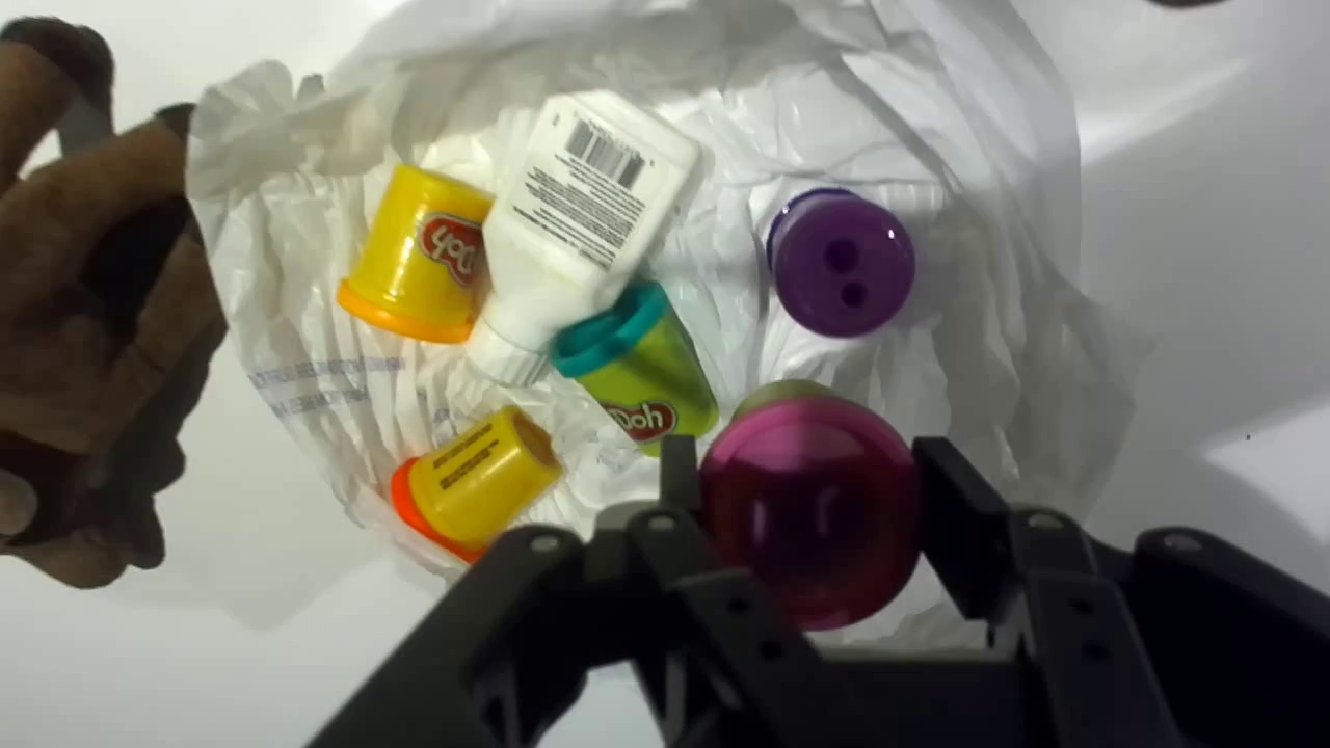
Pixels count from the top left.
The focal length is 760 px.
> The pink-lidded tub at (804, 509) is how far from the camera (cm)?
16.5 cm
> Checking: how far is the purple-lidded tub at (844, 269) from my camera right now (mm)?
248 mm
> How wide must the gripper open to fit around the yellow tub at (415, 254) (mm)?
43 mm
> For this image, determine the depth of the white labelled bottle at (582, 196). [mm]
267 mm
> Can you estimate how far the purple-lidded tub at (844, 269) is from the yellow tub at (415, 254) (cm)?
15.1 cm
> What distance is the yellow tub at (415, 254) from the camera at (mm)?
275 mm
